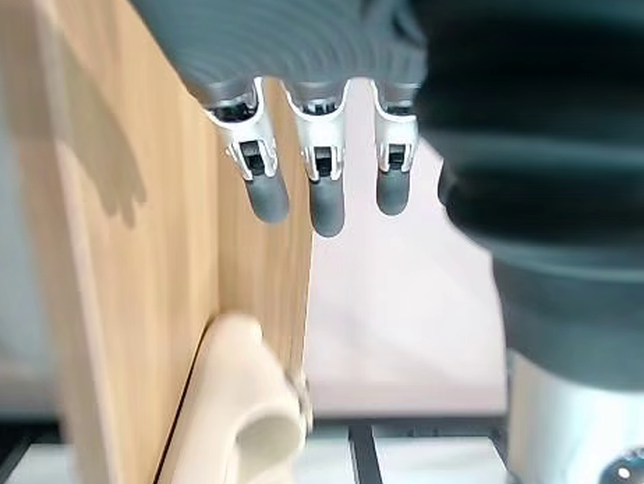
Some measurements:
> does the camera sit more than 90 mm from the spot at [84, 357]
Yes
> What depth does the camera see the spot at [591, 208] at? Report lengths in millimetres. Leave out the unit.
45
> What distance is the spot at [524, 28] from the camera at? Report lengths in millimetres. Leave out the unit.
41
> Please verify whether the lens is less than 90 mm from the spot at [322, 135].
No
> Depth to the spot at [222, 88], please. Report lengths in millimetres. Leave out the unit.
87
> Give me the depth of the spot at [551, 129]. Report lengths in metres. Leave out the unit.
0.044
